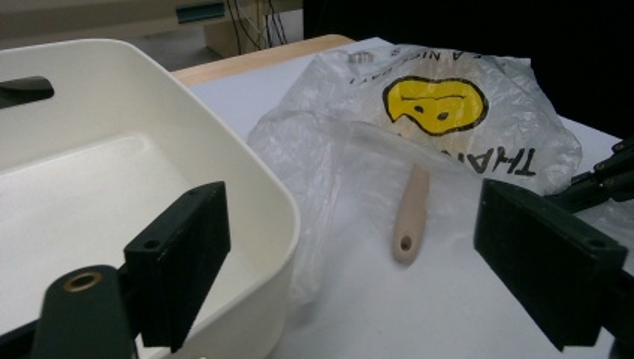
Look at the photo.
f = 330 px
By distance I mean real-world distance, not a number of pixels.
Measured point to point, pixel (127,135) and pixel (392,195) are 0.26 metres apart.
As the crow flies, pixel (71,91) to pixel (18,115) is 0.04 metres.
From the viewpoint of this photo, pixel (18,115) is 0.26 metres away.
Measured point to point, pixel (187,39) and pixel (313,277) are 2.25 metres apart.
